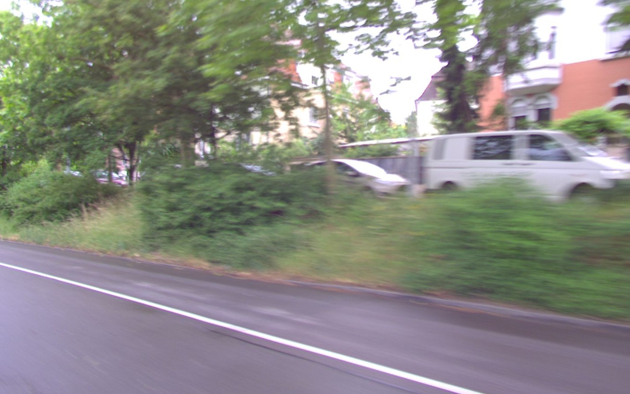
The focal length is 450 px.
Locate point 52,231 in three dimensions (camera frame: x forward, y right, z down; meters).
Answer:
(19.28, -11.21, 1.43)

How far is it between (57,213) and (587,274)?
68.5 feet

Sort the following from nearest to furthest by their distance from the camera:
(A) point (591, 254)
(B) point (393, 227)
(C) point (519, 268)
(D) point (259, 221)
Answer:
(C) point (519, 268), (A) point (591, 254), (B) point (393, 227), (D) point (259, 221)

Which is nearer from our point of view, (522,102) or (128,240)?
(128,240)

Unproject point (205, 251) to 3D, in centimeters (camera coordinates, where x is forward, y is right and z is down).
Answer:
(1150, -278, 135)

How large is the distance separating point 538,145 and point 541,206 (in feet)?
15.2

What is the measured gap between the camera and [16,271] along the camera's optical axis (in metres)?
10.3

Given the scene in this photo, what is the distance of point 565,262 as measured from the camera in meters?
6.09

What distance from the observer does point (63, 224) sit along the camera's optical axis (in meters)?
19.9

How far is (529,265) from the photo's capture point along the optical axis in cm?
630

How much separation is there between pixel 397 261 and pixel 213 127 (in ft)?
25.7

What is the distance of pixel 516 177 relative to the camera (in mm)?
9888

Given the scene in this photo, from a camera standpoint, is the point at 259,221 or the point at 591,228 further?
the point at 259,221

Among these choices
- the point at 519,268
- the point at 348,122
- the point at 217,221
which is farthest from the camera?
the point at 348,122

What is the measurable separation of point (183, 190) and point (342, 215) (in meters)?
4.74

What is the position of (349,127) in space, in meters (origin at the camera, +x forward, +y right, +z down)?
(36.73, 2.81, -5.55)

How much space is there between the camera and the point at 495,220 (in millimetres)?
6643

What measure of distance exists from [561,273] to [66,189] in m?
20.2

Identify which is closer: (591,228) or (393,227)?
(591,228)

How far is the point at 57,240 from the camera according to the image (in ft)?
59.1

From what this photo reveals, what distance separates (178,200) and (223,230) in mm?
1536

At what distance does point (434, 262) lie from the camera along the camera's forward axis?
25.8ft

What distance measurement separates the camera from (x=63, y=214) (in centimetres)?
1964
